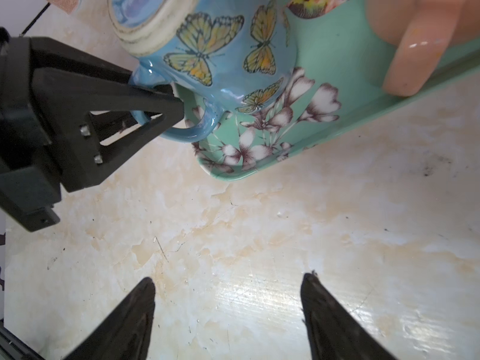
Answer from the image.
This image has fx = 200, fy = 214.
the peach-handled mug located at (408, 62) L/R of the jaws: right
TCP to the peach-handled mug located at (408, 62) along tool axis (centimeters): 5
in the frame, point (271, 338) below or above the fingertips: below
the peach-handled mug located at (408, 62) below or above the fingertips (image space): above
